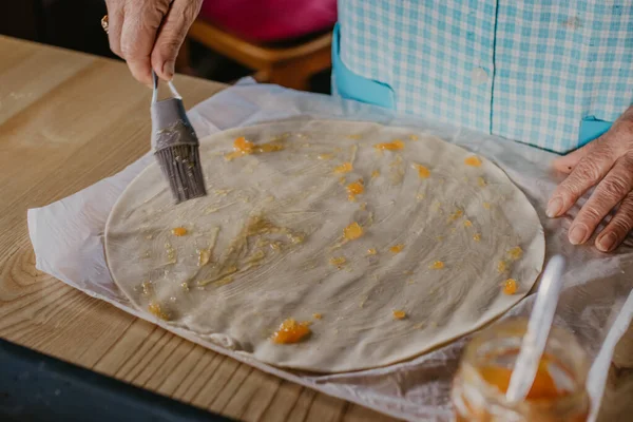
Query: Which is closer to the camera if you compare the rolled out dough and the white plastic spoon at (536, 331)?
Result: The white plastic spoon.
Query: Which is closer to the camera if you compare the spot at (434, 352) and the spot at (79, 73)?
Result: The spot at (434, 352).
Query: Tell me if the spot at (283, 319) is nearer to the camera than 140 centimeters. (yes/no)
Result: Yes.
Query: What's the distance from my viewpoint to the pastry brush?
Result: 88.8 centimeters.
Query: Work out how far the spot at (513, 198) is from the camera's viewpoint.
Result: 93.2 centimeters.
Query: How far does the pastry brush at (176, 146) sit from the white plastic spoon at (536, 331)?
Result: 36.7 centimeters.
